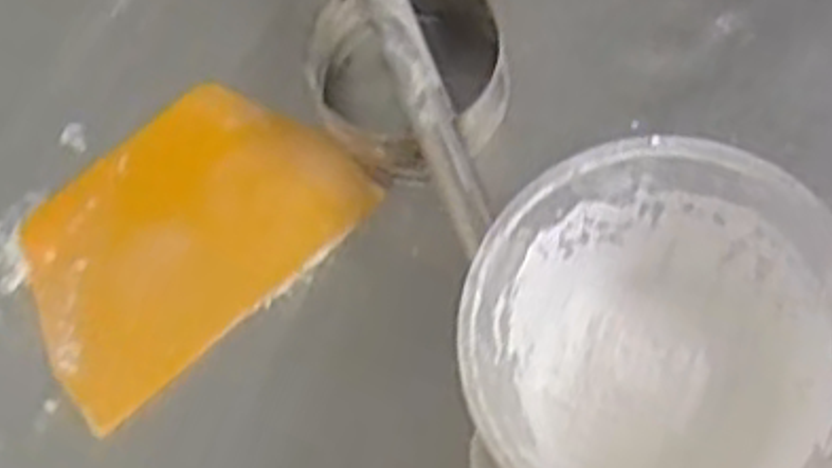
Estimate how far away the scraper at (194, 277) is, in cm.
67.2
